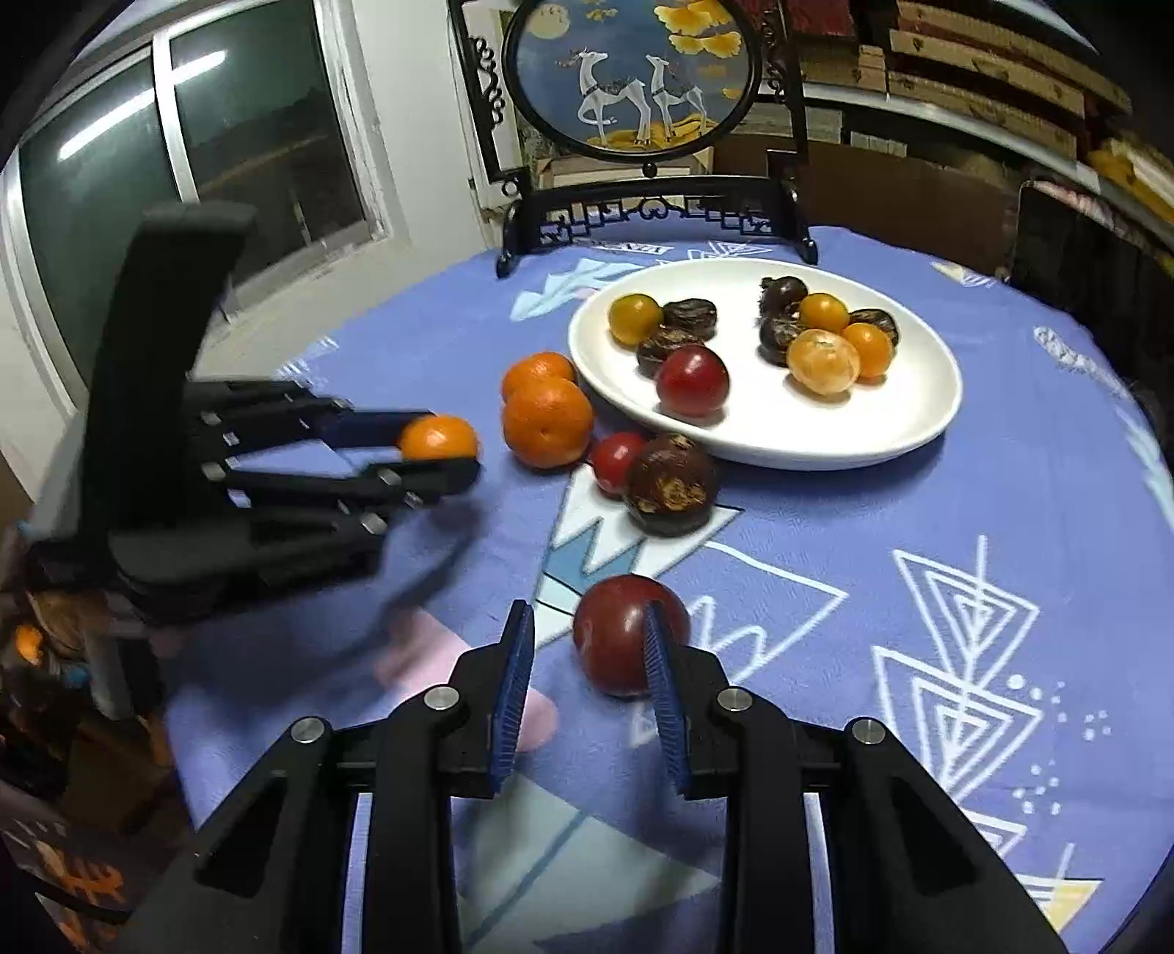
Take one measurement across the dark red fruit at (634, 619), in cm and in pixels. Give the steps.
Actual size ≈ 3.9 cm
Edges: (587, 679), (662, 584)
Size in the image = √((662 - 587)² + (679 - 584)²) = 121 px
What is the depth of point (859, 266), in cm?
41.6
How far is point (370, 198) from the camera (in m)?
1.061
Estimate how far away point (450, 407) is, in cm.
29.6
